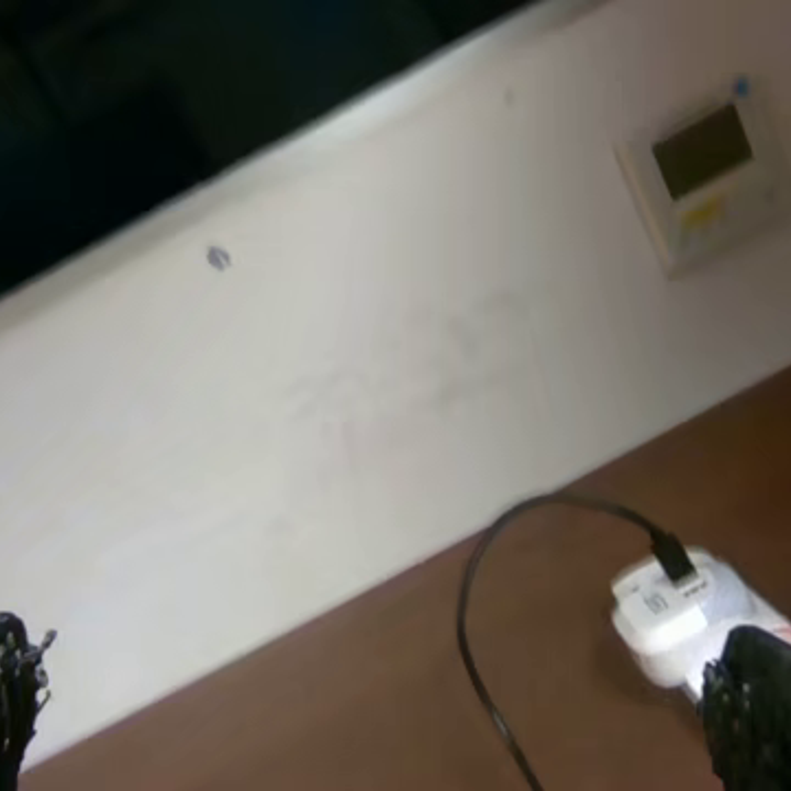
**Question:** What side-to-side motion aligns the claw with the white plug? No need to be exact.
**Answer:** 16 cm right

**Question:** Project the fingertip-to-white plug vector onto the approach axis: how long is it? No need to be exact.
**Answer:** roughly 22 cm

